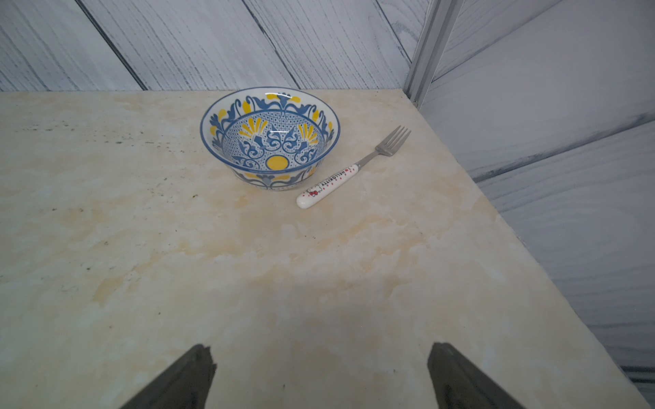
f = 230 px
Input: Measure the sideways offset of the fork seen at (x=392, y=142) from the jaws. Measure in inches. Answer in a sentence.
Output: Laterally, the fork seen at (x=392, y=142) lies away from the gripper tips by 3.3 inches to the right.
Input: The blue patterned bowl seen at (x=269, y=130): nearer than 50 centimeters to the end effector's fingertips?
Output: Yes.
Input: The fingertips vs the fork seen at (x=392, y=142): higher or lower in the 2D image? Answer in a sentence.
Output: In the 2D image, the fingertips appear lower than the fork seen at (x=392, y=142).
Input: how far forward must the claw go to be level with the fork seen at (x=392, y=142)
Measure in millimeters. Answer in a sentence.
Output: The remaining forward travel before the fingers are even with the fork seen at (x=392, y=142) is 234 millimeters.
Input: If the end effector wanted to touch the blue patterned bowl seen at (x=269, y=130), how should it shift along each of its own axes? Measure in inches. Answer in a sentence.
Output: The TCP reaches the blue patterned bowl seen at (x=269, y=130) after a tool-frame translation of 2.3 inches to the left, 2.1 inches up and 7.4 inches forward.
